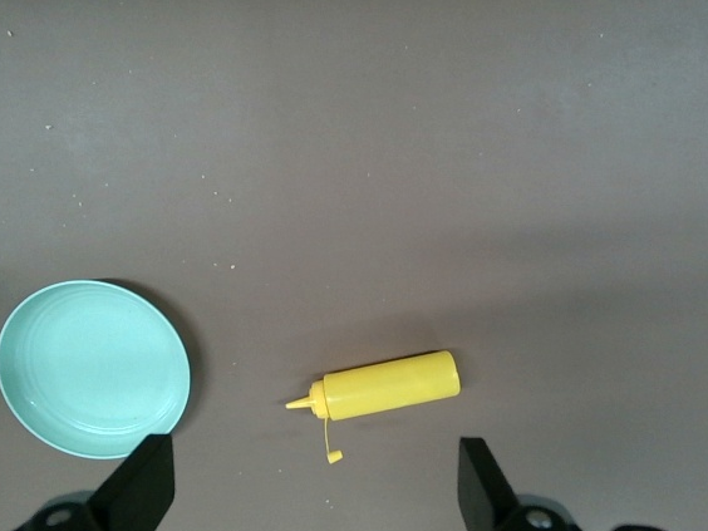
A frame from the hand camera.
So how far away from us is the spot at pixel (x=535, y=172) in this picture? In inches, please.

About 19.4 in

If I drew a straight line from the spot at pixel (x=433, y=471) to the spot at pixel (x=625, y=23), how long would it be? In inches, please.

About 20.1 in

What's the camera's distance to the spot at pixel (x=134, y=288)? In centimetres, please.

About 50.8 cm

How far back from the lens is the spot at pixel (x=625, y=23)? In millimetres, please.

About 468 mm

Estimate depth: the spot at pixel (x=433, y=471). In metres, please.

About 0.557 m

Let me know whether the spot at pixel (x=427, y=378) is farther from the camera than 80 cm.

Nope

